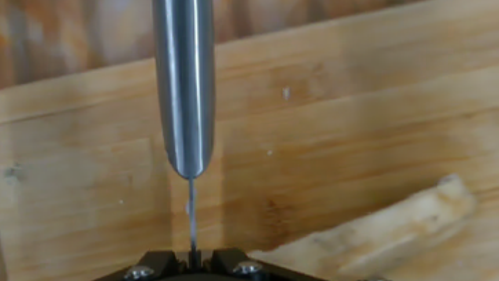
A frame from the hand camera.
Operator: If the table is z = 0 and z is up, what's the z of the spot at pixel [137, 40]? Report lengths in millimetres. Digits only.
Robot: 0
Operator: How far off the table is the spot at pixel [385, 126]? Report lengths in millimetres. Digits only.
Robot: 17
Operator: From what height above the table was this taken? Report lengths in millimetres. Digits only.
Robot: 330
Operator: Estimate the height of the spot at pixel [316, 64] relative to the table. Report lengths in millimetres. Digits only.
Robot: 16
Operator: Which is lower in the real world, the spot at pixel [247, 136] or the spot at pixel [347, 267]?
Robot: spot at pixel [247, 136]
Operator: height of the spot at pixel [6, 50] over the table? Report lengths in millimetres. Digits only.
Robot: 0
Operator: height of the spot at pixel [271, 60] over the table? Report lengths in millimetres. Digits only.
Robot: 16
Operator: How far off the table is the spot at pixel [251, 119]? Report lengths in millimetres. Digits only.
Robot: 17
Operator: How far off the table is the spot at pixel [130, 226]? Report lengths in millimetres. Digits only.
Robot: 17
